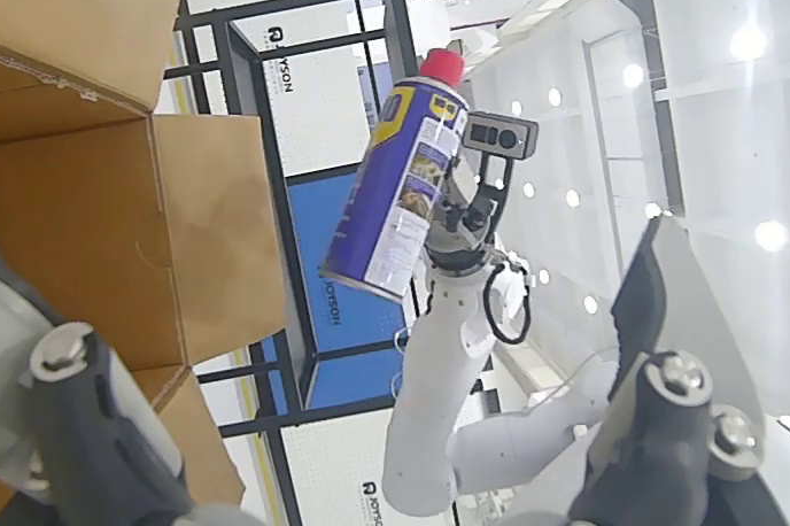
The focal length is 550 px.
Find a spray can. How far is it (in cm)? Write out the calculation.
Position in the image: (382, 230)
Opposite edges: (360, 288), (447, 49)
Span in the image = √((447 - 360)² + (288 - 49)²) = 254 px
True span ≈ 19.5 cm
Distance from the camera = focal length · true span / span in the image = 550 · 19.5 / 254 = 42.2 cm
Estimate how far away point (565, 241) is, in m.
6.426
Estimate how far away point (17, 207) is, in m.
0.477
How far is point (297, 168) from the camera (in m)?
3.326
